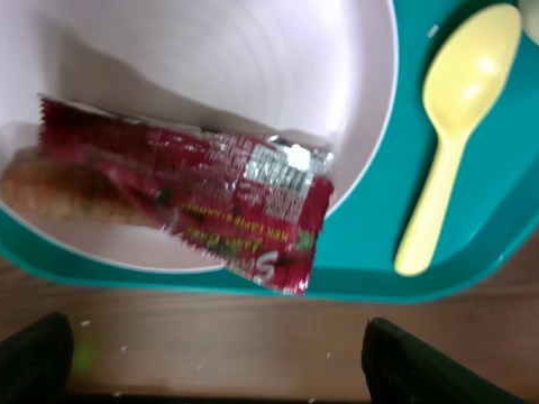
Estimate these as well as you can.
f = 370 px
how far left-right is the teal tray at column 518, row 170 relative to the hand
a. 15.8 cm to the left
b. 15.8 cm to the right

b.

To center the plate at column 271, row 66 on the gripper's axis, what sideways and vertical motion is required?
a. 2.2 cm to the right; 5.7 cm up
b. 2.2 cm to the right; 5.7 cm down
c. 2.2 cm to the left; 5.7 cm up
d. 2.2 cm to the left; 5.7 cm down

a.

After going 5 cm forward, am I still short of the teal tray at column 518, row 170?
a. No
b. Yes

b.

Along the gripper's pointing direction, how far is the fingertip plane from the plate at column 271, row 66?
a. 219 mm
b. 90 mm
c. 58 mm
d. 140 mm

b.

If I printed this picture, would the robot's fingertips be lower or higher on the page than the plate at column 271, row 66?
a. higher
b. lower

b.

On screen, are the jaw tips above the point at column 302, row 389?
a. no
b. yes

b.

